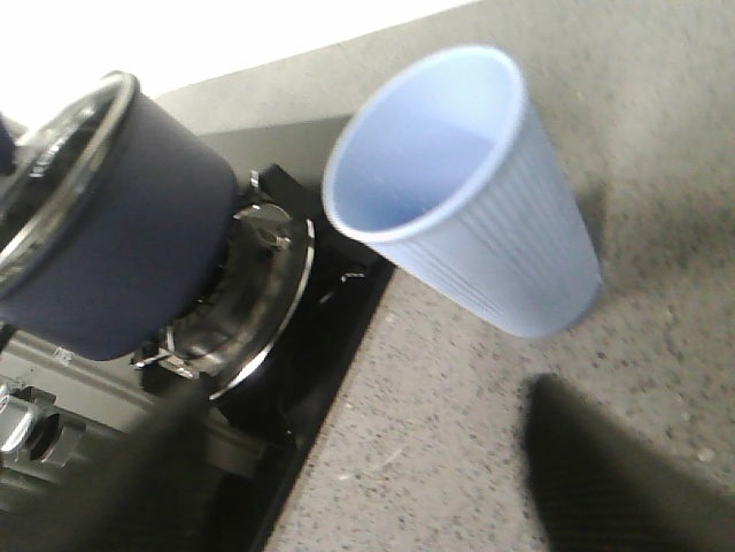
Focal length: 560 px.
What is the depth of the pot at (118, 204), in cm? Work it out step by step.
Real size ≈ 14.3 cm
Opposite edges: (10, 324), (188, 131)
Size in pixels = √((188 - 10)² + (324 - 131)²) = 263 px
Depth = focal length · real size / size in pixels = 560 · 14.3 / 263 = 30.4 cm
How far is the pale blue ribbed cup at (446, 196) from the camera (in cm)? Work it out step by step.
Real size ≈ 11.5 cm
Opposite edges: (395, 77), (503, 329)
Size in pixels = √((503 - 395)² + (329 - 77)²) = 274 px
Depth = focal length · real size / size in pixels = 560 · 11.5 / 274 = 23.5 cm
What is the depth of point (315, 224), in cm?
39.3
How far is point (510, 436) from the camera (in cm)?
23.7
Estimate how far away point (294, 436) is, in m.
0.308
